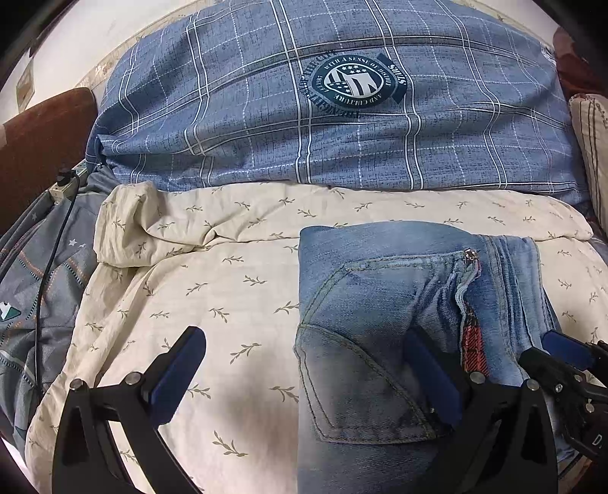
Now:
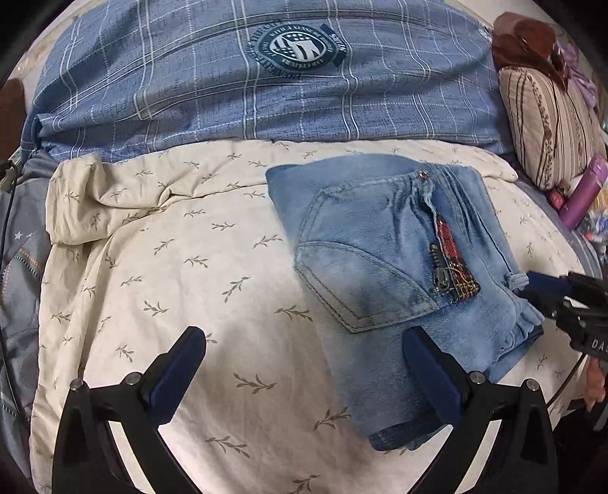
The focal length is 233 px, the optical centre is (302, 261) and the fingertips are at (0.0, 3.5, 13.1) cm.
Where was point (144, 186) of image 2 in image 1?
[192, 222]
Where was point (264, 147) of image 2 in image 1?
[318, 193]
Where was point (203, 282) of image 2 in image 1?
[218, 336]
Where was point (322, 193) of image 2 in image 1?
[341, 269]
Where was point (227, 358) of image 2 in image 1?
[213, 416]
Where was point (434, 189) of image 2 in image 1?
[477, 277]
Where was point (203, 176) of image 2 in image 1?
[250, 220]
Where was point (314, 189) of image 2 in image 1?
[335, 263]
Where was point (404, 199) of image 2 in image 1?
[435, 291]
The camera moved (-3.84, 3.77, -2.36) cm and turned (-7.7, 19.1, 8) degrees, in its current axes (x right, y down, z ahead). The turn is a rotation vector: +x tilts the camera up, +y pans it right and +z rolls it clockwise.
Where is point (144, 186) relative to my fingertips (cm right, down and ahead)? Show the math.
Match in image 1: (192, 222)
Lens distortion: too large to triangulate
Depth ~ 23.5 cm
Right of the camera ~ -20.1 cm
Down from the camera ~ -9.6 cm
Offset = (right, down, depth) - fingertips = (-20.1, -9.6, 23.5) - (0.0, 3.5, 13.1) = (-20.1, -13.1, 10.4) cm
Between the fingers? no
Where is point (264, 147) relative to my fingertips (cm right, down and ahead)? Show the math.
Match in image 1: (318, 193)
Lens distortion: too large to triangulate
Depth ~ 30.4 cm
Right of the camera ~ -5.6 cm
Down from the camera ~ -16.4 cm
Offset = (right, down, depth) - fingertips = (-5.6, -16.4, 30.4) - (0.0, 3.5, 13.1) = (-5.6, -19.9, 17.3) cm
Between the fingers? no
